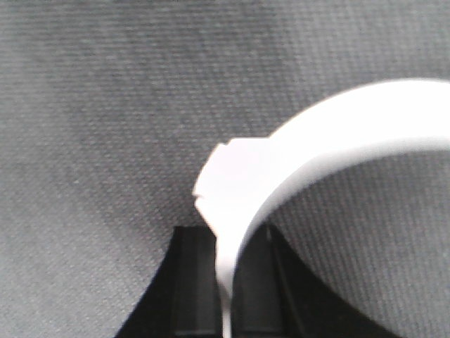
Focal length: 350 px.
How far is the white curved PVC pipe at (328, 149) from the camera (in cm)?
9.6
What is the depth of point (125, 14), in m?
0.104
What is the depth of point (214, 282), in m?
0.085
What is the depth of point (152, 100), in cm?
11.2
